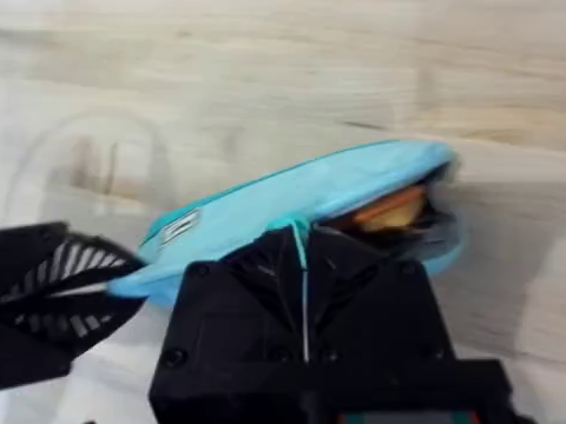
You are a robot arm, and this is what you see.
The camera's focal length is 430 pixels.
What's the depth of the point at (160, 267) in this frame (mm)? 263 millimeters
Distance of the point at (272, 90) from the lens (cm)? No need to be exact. 34 centimeters
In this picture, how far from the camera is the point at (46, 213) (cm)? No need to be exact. 41 centimeters
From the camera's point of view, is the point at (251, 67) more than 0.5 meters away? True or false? false
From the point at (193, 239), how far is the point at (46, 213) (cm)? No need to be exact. 21 centimeters
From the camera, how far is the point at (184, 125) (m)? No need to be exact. 0.36 meters
